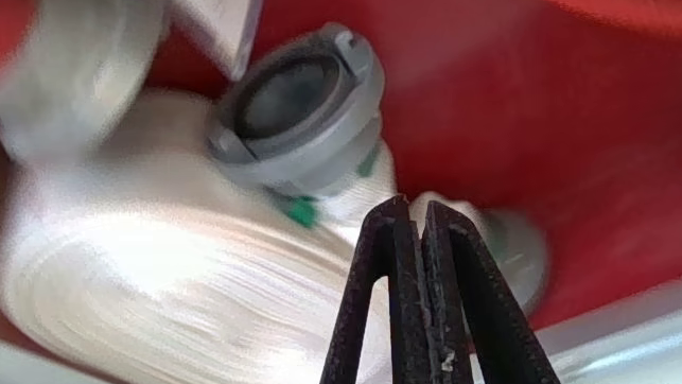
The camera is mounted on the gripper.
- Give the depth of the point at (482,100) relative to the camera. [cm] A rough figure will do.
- about 49 cm
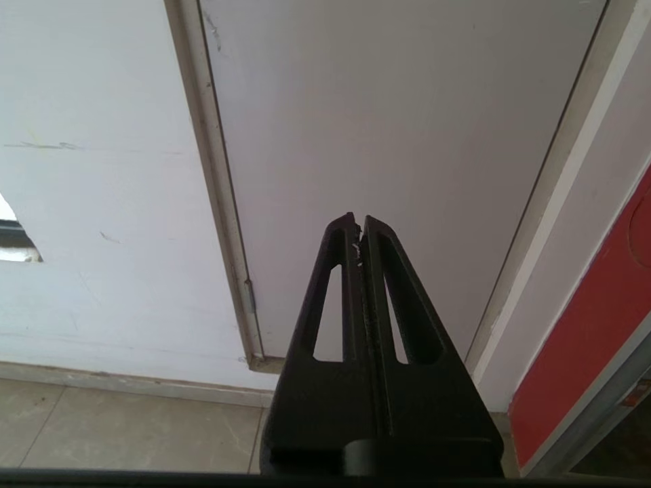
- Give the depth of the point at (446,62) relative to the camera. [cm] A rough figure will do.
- about 58 cm
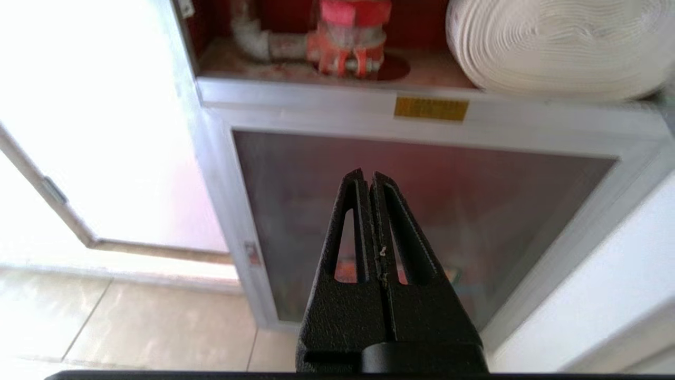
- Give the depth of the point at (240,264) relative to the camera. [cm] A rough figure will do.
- about 77 cm
